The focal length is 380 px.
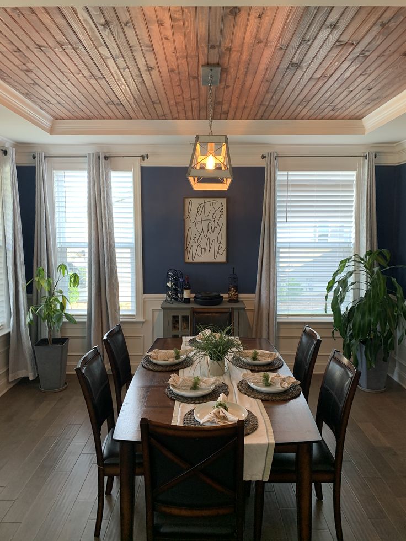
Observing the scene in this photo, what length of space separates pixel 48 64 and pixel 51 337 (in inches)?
102

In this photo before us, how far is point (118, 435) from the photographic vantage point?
1.64 m

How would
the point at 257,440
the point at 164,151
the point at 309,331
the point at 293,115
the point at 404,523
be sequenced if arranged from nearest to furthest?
the point at 257,440 < the point at 404,523 < the point at 309,331 < the point at 293,115 < the point at 164,151

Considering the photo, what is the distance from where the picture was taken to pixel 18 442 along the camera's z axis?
2965mm

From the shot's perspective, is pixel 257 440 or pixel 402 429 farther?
pixel 402 429

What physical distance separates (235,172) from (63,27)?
8.40 feet

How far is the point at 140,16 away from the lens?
1855 mm

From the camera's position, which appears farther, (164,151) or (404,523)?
(164,151)

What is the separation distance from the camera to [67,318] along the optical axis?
3.93 meters

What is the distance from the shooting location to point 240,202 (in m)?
4.33

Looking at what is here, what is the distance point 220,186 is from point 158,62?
2.80ft

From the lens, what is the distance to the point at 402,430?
3131mm

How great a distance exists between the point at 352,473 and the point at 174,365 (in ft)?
4.64

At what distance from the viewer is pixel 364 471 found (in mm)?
2600

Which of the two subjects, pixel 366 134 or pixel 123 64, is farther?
pixel 366 134

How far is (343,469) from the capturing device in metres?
2.62

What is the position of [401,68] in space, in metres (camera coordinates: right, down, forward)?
(1.28, -1.31, 2.46)

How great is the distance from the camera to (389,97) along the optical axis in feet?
10.1

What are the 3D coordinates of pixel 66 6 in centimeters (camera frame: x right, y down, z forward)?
(-61, -119, 171)

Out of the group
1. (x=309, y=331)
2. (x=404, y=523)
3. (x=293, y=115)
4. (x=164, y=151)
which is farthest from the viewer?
(x=164, y=151)

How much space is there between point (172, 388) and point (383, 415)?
7.58 feet

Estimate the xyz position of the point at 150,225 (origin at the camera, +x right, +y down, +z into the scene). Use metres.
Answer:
(-0.60, -0.52, 4.35)

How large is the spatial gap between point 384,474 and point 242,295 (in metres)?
2.26
